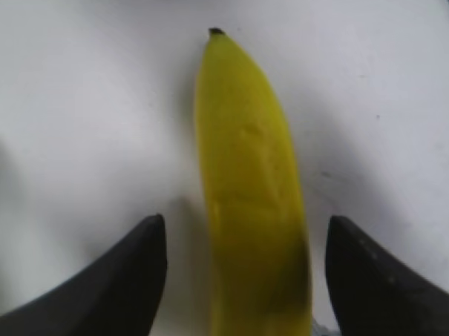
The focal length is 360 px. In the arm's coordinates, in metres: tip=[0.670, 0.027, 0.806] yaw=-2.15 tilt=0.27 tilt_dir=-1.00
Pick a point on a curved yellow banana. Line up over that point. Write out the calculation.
Curved yellow banana: pixel (252, 195)
Going straight down, the gripper lands at: (246, 251)
Offset right in the image ≈ 0.000 m
Offset up in the image ≈ 0.022 m
Image right, in the arm's axes = (cos(yaw), sin(yaw)) = (cos(-2.15), sin(-2.15)) = (-0.547, -0.837)
Image up, in the arm's axes = (-sin(yaw), cos(yaw)) = (0.837, -0.547)
Move = offset right * image right + offset up * image up = 0.000 * (-0.547, -0.837) + 0.022 * (0.837, -0.547) = (0.018, -0.012) m
Goal = tip + move = (0.670, 0.027) + (0.018, -0.012) = (0.688, 0.015) m
Length of the move = sqrt(0.018^2 + (-0.012)^2) = 0.022 m
Lined up to begin with (within 0.02 m)? 0.022 >= 0.02, so no
